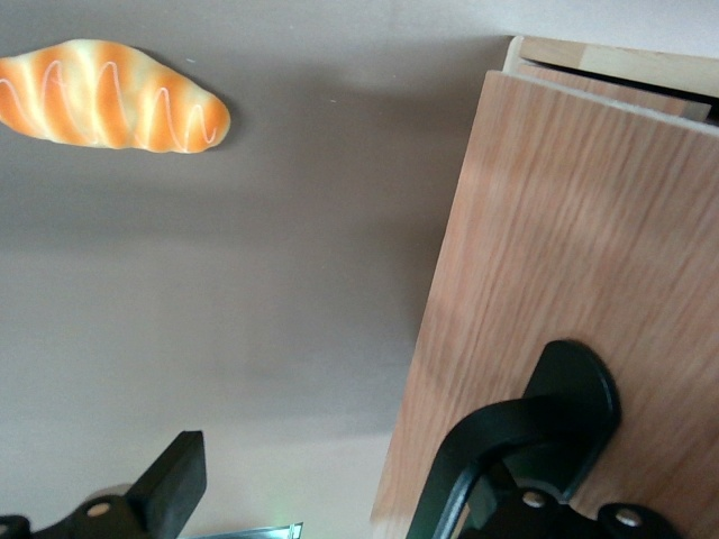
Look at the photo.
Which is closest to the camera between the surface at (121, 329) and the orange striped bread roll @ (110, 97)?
orange striped bread roll @ (110, 97)

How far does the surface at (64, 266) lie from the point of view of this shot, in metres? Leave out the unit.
0.330

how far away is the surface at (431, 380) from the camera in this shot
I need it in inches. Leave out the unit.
8.6

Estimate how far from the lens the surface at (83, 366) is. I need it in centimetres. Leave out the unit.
38.0

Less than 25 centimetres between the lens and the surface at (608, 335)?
Yes.

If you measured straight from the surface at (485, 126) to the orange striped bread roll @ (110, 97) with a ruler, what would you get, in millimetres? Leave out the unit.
210

